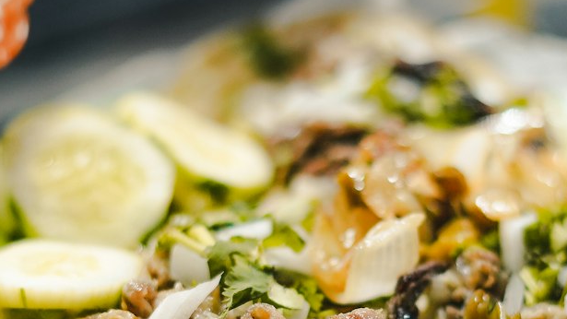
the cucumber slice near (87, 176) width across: 1.7 inches
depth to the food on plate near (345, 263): 14.9 inches
